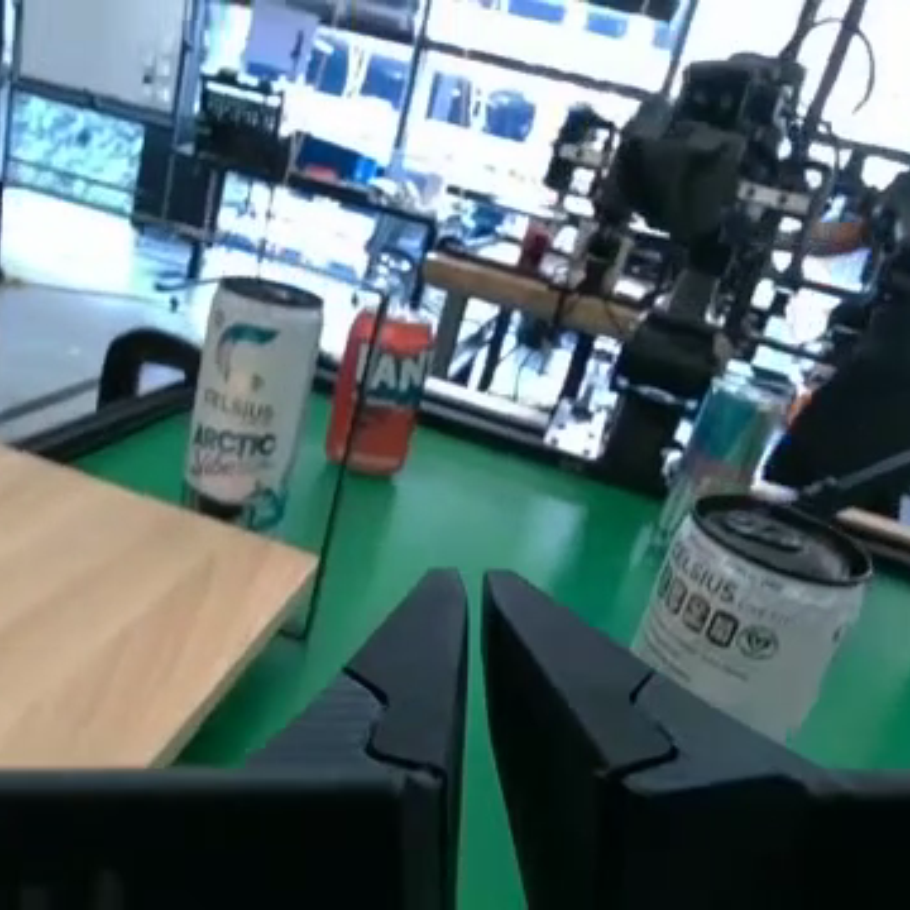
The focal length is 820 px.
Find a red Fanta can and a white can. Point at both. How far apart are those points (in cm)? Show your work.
Red Fanta can: at (390, 375), depth: about 62.5 cm
White can: at (767, 572), depth: about 24.2 cm
Difference across the image: about 15.0 cm
Depth difference = 62.5 - 24.2 = 38.3 cm
Straight-line distance = sqrt(difference across the image^2 + depth difference^2) = sqrt(15.0^2 + 38.3^2) = 41.1 cm
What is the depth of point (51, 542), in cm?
36.8
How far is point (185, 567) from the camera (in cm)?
37.5
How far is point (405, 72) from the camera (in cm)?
383.8
